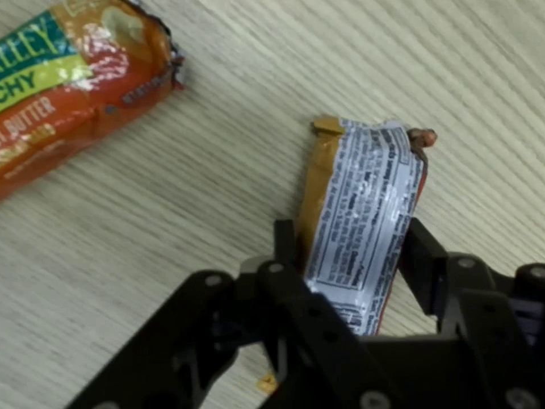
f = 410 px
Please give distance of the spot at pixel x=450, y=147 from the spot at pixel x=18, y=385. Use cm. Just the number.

21.3

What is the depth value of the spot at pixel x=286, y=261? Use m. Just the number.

0.139

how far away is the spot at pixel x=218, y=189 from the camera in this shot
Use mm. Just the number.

172

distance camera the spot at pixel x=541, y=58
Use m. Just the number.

0.176

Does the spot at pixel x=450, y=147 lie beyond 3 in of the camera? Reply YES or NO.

YES.

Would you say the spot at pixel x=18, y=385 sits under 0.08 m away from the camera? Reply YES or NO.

NO.

